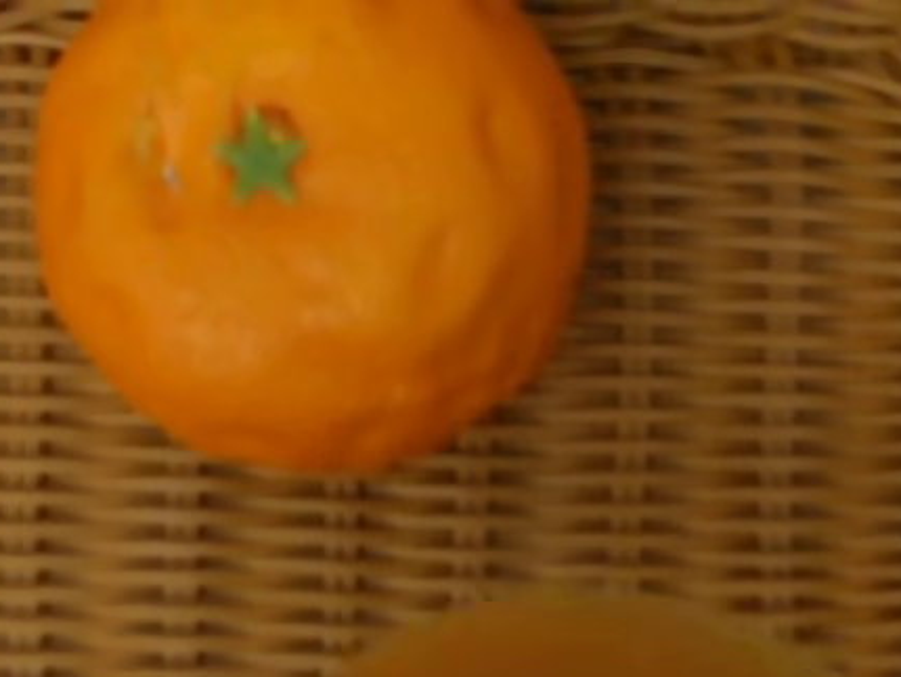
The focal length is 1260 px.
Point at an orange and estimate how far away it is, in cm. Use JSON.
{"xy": [315, 221], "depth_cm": 15.7}
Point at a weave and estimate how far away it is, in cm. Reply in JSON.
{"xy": [772, 416], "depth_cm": 21.2}
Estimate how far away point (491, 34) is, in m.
0.16
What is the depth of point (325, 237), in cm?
15.7
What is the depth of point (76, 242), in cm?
15.7
